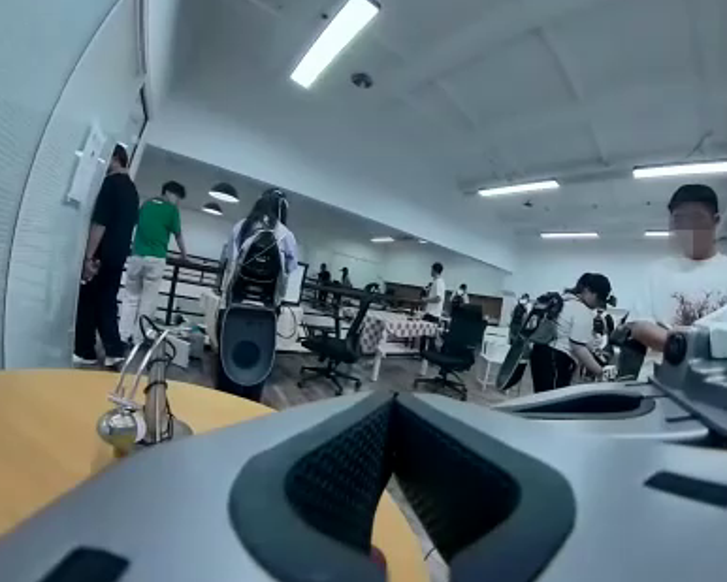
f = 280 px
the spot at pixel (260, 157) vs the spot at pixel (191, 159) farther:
the spot at pixel (260, 157)
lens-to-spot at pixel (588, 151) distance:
315 centimetres
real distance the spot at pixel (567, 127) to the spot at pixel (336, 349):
406 centimetres
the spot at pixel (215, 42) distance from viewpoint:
248 centimetres
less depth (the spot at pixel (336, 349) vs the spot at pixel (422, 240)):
the spot at pixel (336, 349)
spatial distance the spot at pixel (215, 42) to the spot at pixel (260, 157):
156 centimetres
